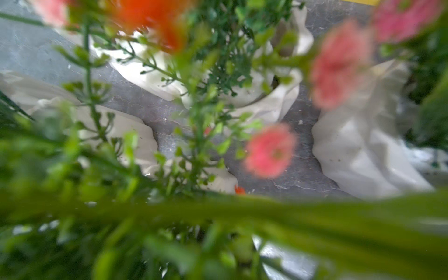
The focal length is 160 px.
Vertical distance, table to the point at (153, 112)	0.0 centimetres.
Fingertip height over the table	6.7 centimetres.
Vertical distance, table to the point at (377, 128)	7.6 centimetres.
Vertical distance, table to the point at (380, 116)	7.8 centimetres.
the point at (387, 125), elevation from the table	8.0 centimetres.
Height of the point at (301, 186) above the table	0.0 centimetres.
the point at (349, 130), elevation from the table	6.2 centimetres.
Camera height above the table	16.5 centimetres.
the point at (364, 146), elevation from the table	6.9 centimetres.
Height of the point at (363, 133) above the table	6.9 centimetres.
